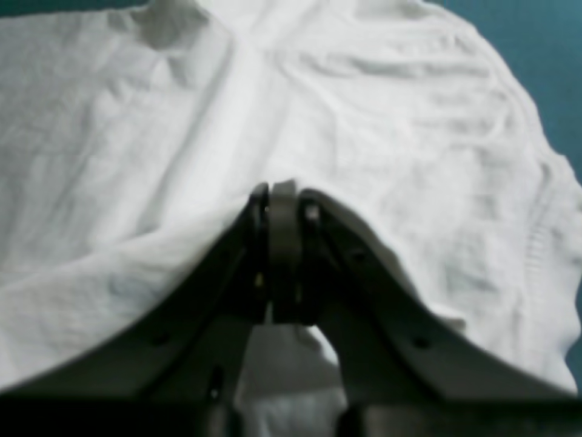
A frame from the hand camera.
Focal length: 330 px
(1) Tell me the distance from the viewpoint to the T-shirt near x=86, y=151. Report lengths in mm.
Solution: 235 millimetres
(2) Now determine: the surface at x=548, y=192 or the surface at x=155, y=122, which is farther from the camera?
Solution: the surface at x=155, y=122
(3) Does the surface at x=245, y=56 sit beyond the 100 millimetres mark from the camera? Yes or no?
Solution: yes
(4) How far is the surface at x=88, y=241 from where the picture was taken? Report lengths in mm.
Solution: 196 millimetres
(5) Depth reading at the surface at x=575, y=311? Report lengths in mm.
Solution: 140 millimetres
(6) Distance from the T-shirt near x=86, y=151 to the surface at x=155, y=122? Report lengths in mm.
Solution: 52 millimetres
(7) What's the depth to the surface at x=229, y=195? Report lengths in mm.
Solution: 199 millimetres
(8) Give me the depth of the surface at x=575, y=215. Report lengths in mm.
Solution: 157 millimetres
